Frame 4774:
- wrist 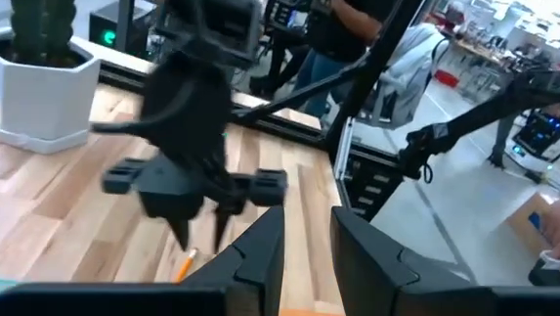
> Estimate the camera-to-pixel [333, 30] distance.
1.75 meters
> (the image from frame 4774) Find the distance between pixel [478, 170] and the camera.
3.70 meters
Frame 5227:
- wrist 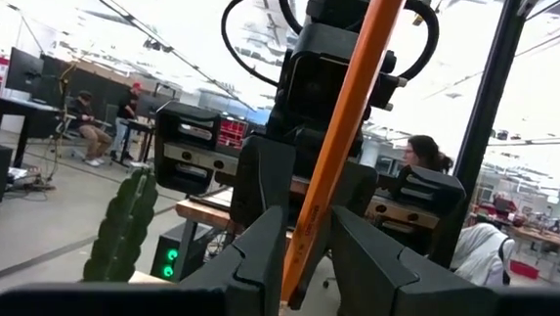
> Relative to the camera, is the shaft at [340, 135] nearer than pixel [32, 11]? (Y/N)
Y
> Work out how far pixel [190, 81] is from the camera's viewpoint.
5.50 meters
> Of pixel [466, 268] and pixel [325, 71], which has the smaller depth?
Pixel [325, 71]
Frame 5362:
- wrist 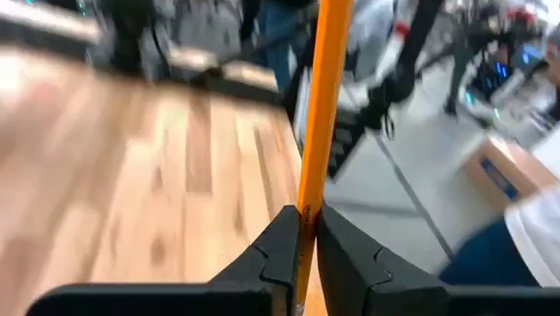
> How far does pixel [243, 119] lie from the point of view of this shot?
0.68 meters
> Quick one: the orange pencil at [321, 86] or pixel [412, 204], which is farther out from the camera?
Pixel [412, 204]
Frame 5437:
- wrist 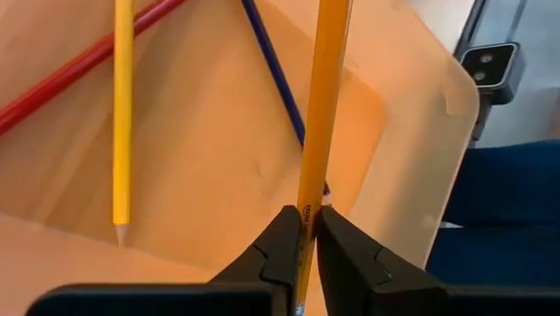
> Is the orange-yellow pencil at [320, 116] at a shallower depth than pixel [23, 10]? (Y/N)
Y
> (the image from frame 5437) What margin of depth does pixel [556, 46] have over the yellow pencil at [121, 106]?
2.31 meters
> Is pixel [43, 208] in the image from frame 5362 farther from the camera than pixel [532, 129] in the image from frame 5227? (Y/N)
N
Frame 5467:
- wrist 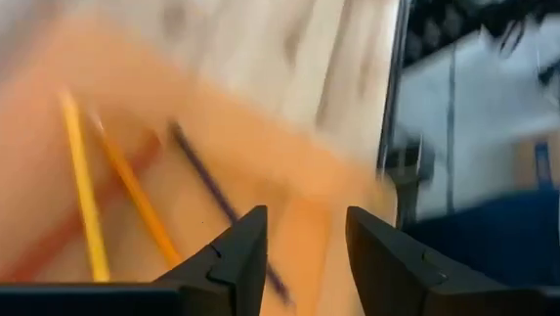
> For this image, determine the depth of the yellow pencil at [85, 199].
0.19 meters
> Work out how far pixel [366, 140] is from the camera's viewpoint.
0.36 meters
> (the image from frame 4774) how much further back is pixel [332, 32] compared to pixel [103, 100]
1.10 meters
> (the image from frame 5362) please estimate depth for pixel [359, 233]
0.08 meters
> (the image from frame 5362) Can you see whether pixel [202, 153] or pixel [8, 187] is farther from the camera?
Pixel [202, 153]
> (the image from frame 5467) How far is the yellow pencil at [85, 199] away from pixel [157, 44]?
0.13 meters
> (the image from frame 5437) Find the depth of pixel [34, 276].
0.14 meters
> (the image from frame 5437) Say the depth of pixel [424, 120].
0.24 meters
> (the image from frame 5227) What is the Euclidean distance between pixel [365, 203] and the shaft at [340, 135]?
0.07 meters
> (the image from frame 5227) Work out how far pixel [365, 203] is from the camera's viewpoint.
0.16 meters
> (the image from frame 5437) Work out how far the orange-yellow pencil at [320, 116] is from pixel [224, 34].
0.12 meters
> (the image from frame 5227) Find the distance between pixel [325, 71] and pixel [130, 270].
0.44 meters
